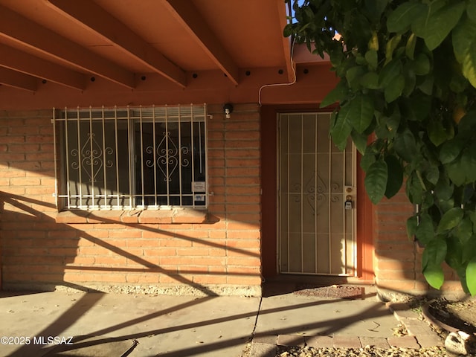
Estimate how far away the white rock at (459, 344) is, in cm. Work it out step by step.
Opposite edges: (444, 342), (468, 342)
Physical size: about 19.5 cm
Size in pixels = 468 - 444 = 24 px
Focal length: about 390 px
Depth = focal length * physical size / size in pixels = 390 * 19.5 / 24 = 316.9 cm
